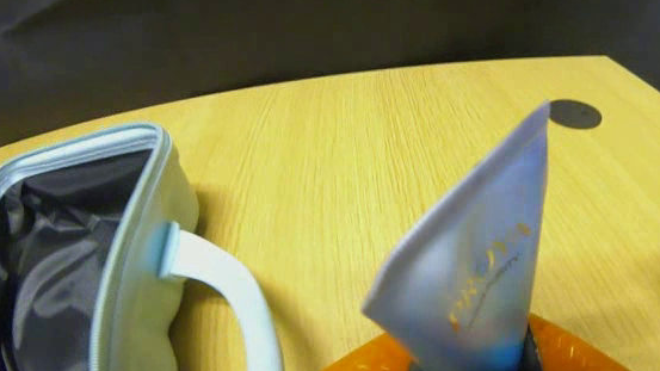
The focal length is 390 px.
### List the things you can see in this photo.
open bag, table, pale item with gold lettering, orange gripper fingers, dark disc

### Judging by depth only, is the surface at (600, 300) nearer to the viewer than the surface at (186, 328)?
yep

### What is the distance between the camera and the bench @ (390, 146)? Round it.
The bench @ (390, 146) has a depth from the camera of 12 inches.

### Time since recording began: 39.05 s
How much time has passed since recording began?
39.05 s

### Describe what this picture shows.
Orange gripper fingers hold a pale, pointed item with gold lettering over a light wood table, with an open pale bag nearby.

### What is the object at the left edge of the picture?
It is an open, pale zippered bag with a dark lining and a handle.

